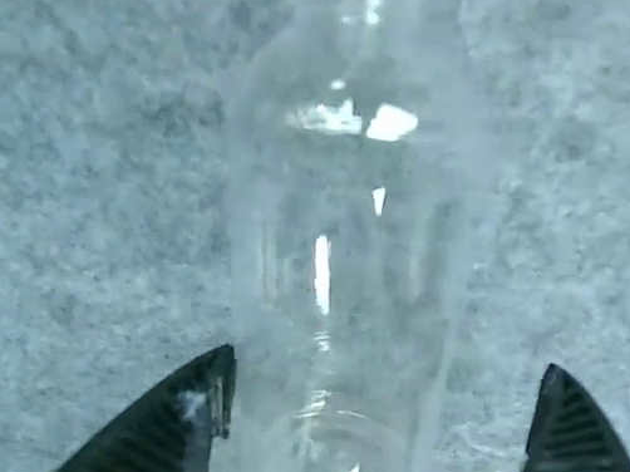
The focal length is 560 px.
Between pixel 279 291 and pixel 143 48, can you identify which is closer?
pixel 143 48

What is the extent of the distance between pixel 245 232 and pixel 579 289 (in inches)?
2.92

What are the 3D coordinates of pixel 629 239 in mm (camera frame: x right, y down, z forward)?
(65, 1, 120)

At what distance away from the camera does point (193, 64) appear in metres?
0.11

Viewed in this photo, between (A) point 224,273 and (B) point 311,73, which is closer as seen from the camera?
(B) point 311,73

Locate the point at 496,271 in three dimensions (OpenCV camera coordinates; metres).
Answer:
(0.040, 0.008, 0.125)

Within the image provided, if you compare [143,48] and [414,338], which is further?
[414,338]

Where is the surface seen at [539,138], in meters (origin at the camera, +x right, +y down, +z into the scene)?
(0.043, -0.019, 0.112)

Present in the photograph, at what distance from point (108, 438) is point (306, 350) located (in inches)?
2.26

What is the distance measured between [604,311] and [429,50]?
7.0 cm

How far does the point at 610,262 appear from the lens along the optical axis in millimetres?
123

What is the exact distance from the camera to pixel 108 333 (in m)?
0.14

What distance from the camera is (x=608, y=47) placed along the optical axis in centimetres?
10.4

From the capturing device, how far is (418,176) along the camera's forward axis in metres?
0.12

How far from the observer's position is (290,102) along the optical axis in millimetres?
111

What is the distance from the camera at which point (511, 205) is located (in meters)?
0.12

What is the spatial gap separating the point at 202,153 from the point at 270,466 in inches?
3.38

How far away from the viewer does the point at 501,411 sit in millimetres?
142

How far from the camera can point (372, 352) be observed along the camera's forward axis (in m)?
0.14

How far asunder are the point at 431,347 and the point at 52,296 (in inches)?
3.64
